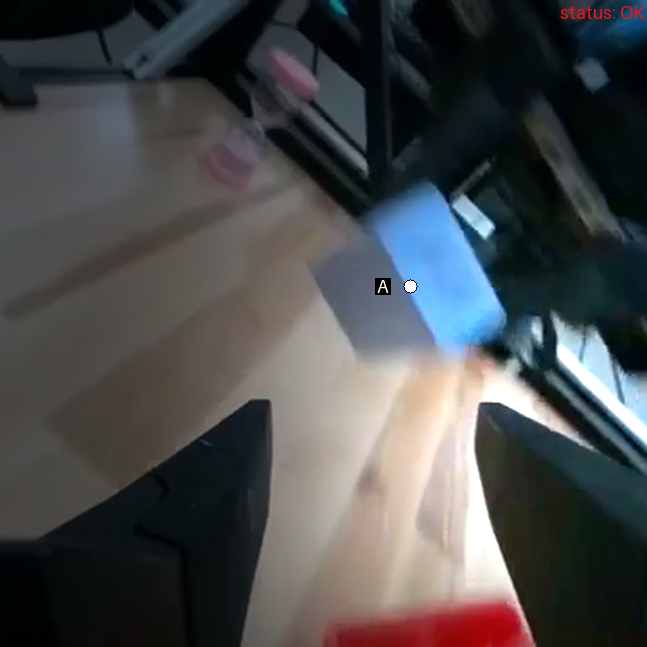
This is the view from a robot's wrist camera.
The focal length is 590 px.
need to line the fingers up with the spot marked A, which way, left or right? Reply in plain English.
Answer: In this image, the spot marked A sits on the gripper's right.
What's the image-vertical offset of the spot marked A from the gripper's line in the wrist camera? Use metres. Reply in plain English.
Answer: Relative to where the jaws point in the wrist view, the spot marked A is 0.006 m up.
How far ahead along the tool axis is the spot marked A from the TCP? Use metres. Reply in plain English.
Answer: Along the gripper's pointing direction, the spot marked A lies ahead of the fingertips by 0.069 m.
